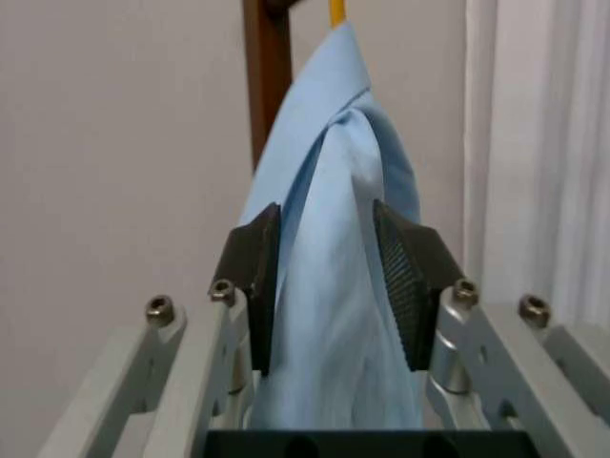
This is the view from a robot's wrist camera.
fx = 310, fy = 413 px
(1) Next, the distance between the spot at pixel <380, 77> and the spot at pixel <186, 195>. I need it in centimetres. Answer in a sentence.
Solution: I'd say 35.0 centimetres.
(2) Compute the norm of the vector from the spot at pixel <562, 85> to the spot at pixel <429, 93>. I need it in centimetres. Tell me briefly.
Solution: Just about 18.8 centimetres.
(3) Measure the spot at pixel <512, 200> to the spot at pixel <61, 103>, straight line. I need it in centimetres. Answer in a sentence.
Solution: They're about 68.1 centimetres apart.
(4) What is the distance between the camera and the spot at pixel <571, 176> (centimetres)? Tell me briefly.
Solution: Roughly 45.3 centimetres.
